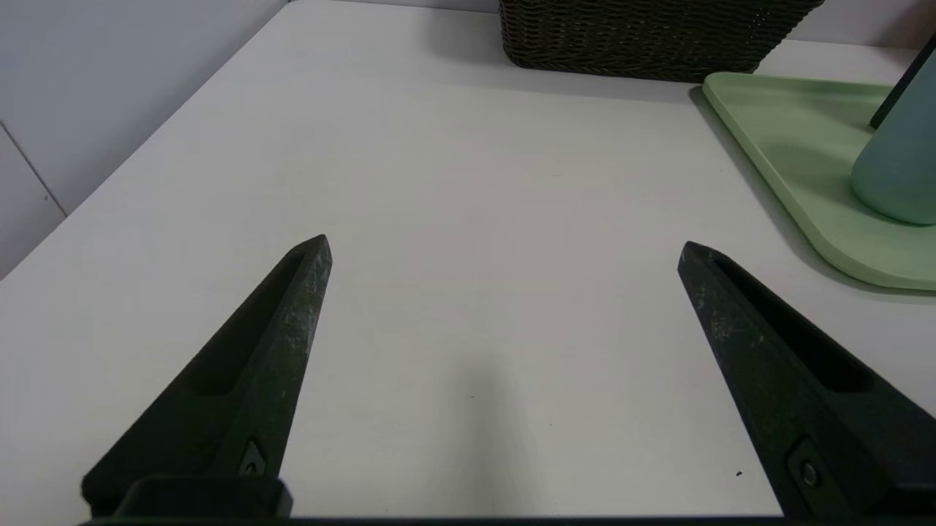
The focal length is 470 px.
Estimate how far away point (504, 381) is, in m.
0.202
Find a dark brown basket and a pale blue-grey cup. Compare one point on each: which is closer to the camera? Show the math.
Dark brown basket: pixel (651, 36), depth ≈ 40.4 cm
Pale blue-grey cup: pixel (901, 161), depth ≈ 28.3 cm
Compare the depths: 28.3 < 40.4
Closer to the camera: pale blue-grey cup
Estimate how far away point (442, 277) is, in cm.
24.3
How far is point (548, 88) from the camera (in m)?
0.414
